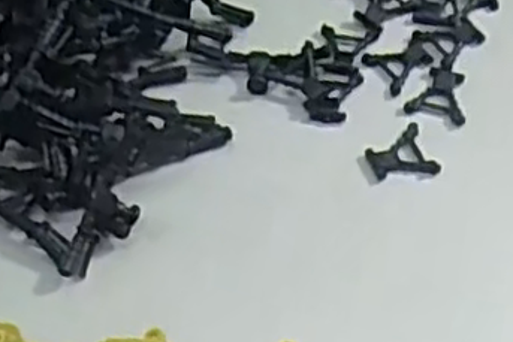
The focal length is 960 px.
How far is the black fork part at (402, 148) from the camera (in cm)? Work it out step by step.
Endpoints: (364, 159), (419, 129)
Physical size ≈ 2.0 cm
Apparent size = √((419 - 364)² + (159 - 129)²) = 63 px
Distance from the camera = focal length · physical size / apparent size = 960 · 2.0 / 63 = 30.5 cm
